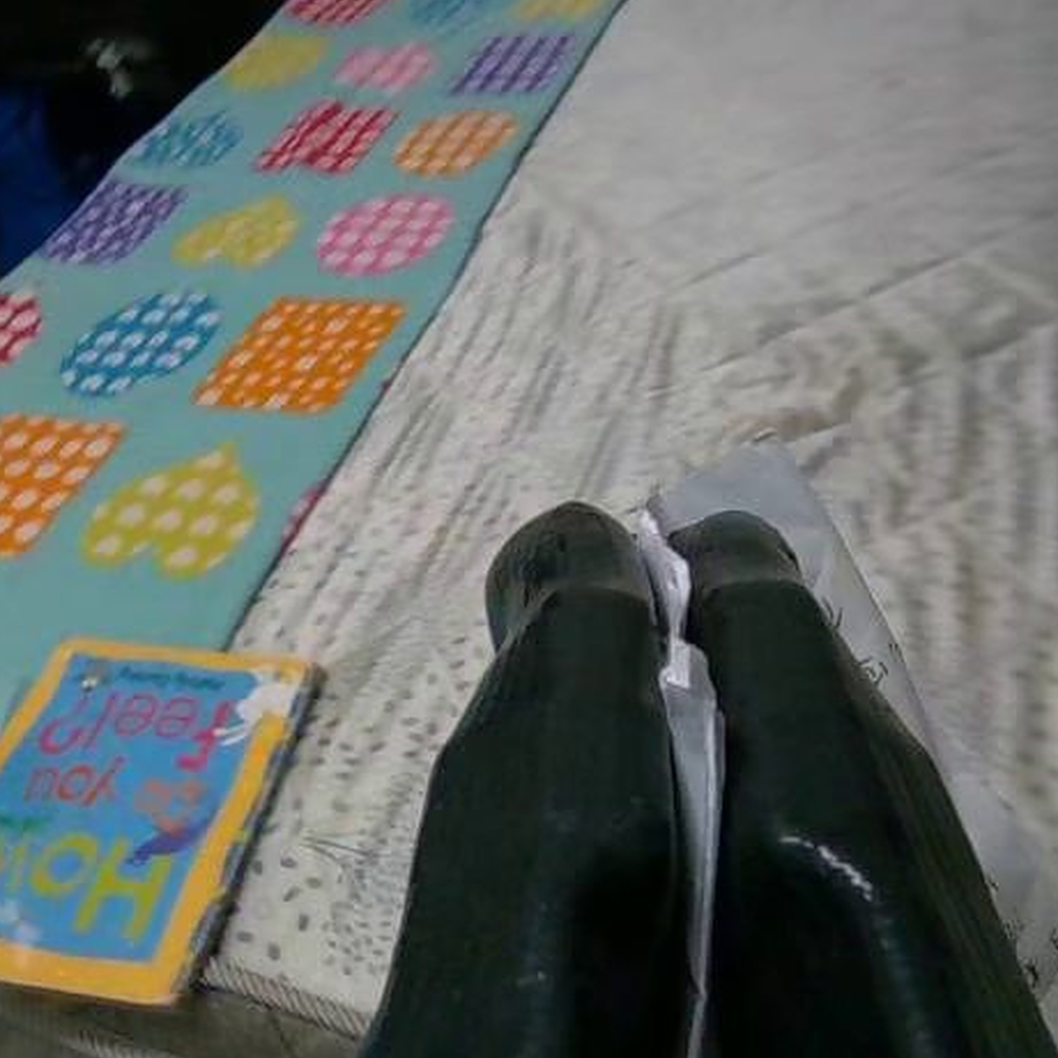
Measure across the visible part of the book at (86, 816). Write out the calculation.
Physical size ≈ 18.2 cm
Opposite edges: (17, 982), (157, 649)
Size in the image = √((157 − 17)² + (982 − 649)²) = 361 px
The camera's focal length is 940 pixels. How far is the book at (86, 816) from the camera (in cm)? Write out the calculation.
Distance from the camera = focal length × physical size / size in the image = 940 × 18.2 / 361 = 47.4 cm
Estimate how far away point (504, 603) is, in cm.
8.2
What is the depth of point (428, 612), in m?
0.552
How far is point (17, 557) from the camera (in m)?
0.638
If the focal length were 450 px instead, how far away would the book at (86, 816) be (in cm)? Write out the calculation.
Distance from the camera = focal length × physical size / size in the image = 450 × 18.2 / 361 = 22.7 cm
